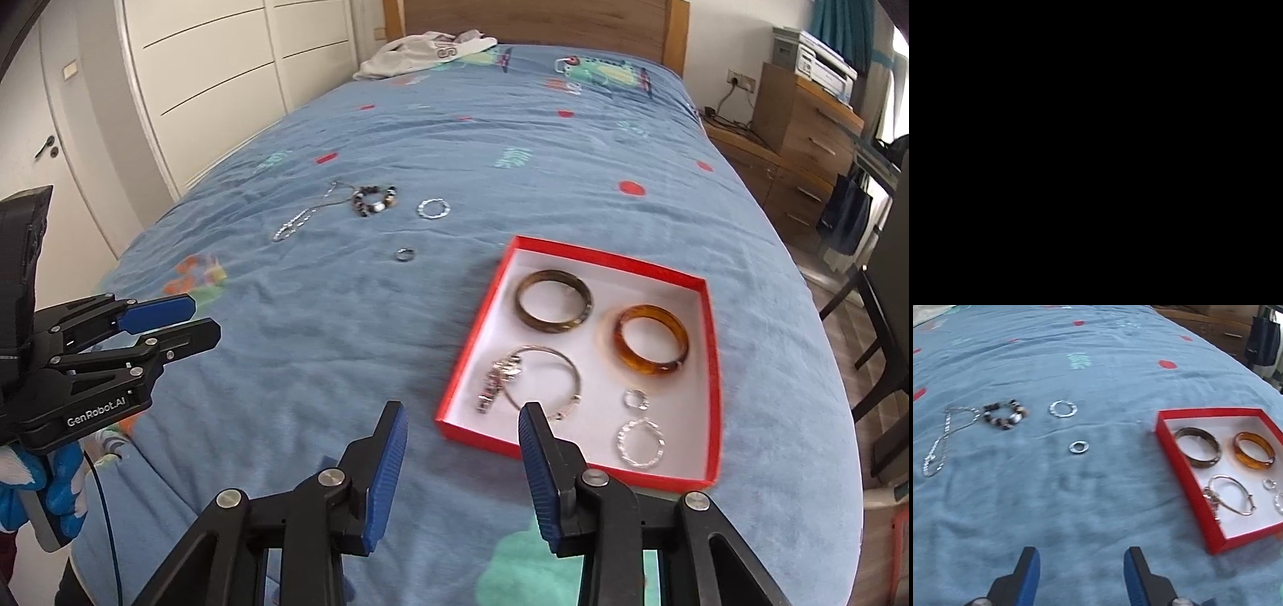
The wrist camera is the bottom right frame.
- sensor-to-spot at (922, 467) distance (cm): 31
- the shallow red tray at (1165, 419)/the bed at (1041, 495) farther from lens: shallow red tray
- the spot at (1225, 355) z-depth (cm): 74
